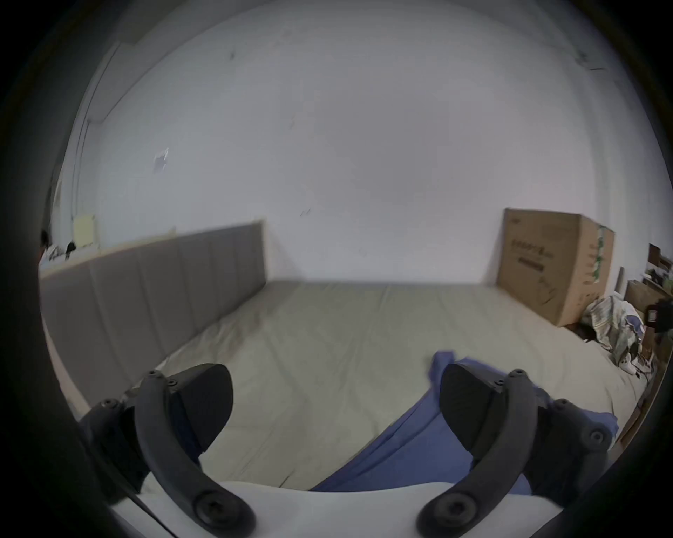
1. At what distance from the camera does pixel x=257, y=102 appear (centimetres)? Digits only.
92
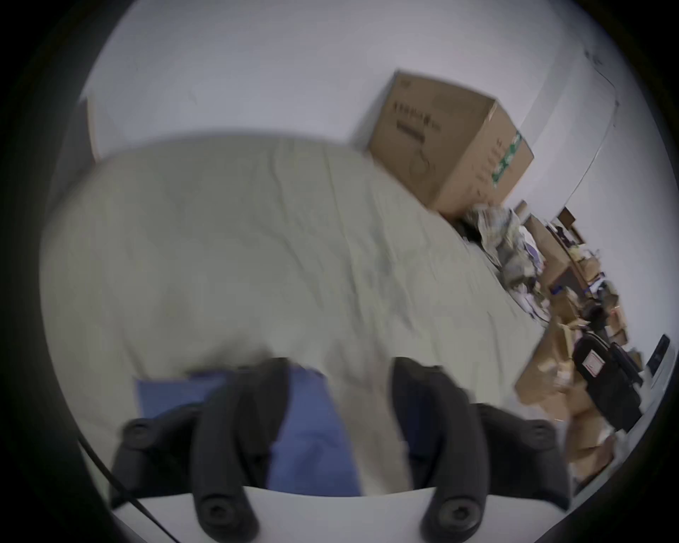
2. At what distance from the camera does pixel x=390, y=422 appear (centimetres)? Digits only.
21
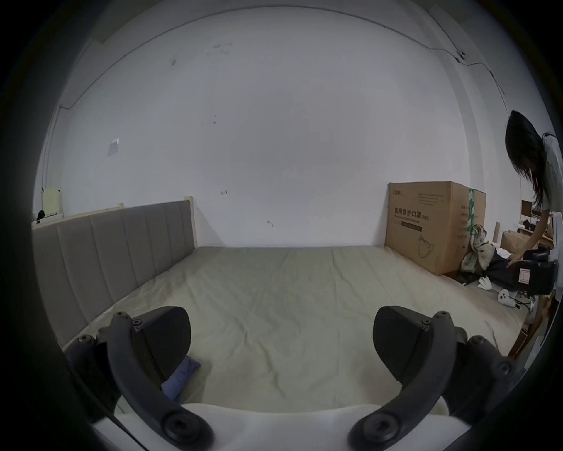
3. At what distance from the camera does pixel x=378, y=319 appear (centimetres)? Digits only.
8
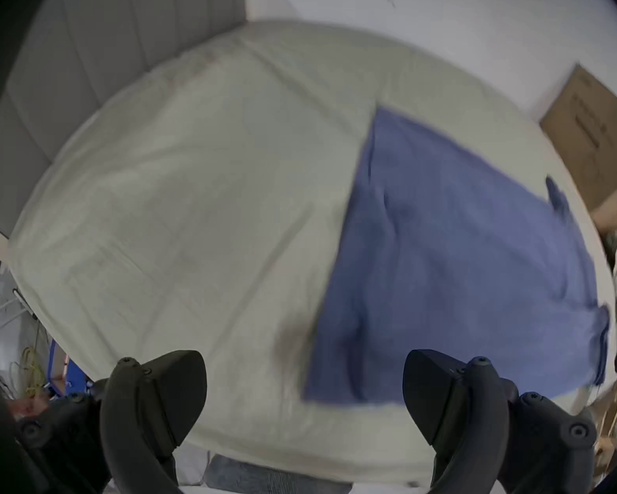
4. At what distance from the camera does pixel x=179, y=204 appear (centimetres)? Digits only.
18
